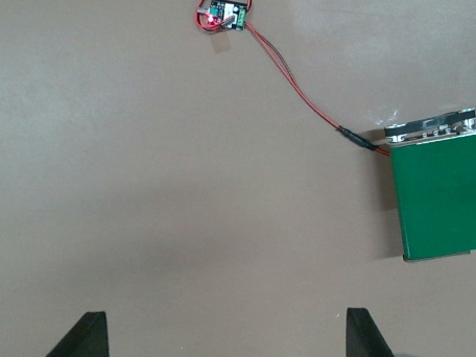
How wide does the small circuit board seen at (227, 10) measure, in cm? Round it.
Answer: 3 cm
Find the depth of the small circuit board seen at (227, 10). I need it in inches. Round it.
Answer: 21 in
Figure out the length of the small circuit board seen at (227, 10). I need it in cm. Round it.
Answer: 5 cm
